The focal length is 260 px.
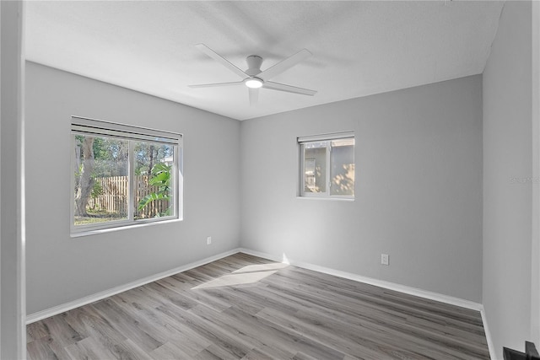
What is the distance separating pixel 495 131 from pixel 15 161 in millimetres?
2569

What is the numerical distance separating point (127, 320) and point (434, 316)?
9.53ft

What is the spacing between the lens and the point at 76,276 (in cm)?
263

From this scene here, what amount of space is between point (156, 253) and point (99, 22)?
8.51 feet

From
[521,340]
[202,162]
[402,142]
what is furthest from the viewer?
[202,162]

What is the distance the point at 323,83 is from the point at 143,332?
299cm

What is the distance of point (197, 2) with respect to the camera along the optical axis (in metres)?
1.61

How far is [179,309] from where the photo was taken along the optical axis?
8.53 ft

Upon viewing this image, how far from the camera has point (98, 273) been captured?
2791mm

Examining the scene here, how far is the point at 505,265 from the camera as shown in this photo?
1.57m

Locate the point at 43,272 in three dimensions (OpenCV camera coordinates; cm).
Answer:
(-213, 87, 241)

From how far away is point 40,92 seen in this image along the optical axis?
2406 millimetres

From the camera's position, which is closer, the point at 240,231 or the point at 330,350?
the point at 330,350

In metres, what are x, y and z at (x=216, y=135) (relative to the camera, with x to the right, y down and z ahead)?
(-0.87, -0.72, 4.16)

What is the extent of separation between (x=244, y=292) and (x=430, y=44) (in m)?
3.01

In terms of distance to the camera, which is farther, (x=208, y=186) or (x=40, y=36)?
(x=208, y=186)

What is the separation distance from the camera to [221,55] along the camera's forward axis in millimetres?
2256

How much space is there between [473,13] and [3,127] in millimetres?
2387

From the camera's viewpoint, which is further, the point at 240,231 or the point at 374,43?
the point at 240,231

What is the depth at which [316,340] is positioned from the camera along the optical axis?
2.15 m

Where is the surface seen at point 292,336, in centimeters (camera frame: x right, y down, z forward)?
(19, 134, 219)

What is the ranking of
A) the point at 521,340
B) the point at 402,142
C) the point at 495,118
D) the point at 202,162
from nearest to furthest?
the point at 521,340 → the point at 495,118 → the point at 402,142 → the point at 202,162

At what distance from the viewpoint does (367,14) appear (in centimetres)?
170
